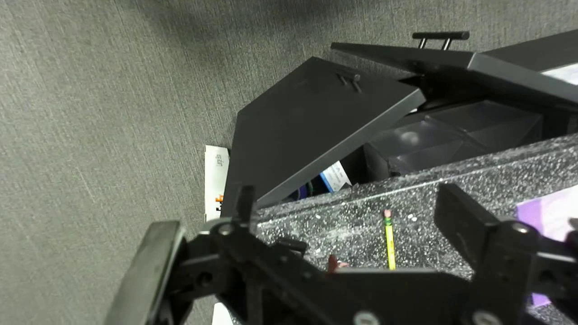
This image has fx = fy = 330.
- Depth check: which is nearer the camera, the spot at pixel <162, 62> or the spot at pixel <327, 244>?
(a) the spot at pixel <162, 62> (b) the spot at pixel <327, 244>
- (b)
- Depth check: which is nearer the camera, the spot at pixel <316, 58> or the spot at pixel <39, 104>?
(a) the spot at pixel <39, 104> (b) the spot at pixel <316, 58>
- (b)
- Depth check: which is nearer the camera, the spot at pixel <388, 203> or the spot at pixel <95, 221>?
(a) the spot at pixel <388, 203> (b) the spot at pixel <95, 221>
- (a)
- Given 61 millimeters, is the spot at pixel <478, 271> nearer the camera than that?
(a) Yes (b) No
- (b)
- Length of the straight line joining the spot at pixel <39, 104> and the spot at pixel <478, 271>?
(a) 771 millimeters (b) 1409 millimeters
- (b)
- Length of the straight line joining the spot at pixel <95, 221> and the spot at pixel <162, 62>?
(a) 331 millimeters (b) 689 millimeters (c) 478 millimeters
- (b)
